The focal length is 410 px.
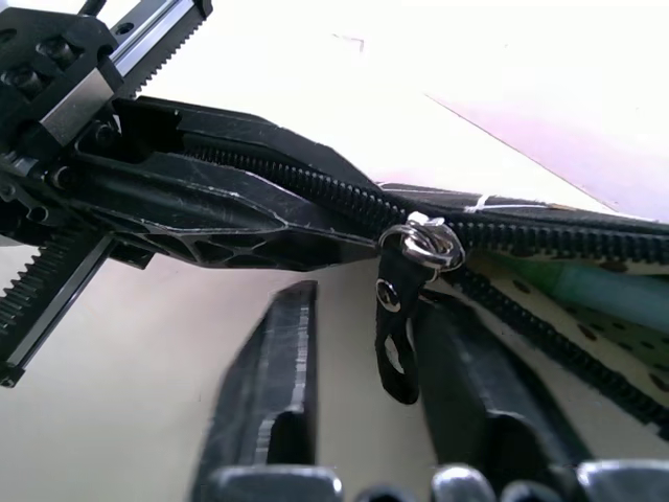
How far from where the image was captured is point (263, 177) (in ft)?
0.291

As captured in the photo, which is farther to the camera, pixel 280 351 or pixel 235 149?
pixel 235 149

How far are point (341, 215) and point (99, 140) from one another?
0.206 ft

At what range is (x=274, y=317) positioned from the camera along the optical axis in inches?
3.00

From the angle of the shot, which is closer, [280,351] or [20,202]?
[280,351]

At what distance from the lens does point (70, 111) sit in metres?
0.093

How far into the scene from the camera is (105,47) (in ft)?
0.319

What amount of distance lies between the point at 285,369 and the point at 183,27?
0.313ft

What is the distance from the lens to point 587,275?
0.267 ft

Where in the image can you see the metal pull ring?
(423,243)

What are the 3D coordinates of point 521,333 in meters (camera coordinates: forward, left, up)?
(0.082, -0.039, -0.016)

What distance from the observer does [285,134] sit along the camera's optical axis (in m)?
0.089

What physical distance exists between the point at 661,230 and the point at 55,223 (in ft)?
0.422

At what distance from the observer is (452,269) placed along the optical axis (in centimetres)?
7.2

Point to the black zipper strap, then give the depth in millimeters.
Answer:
(397, 341), 88 millimeters

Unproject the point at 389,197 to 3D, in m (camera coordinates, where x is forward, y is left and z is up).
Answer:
(0.083, -0.012, 0.011)

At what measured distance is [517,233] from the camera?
0.068m
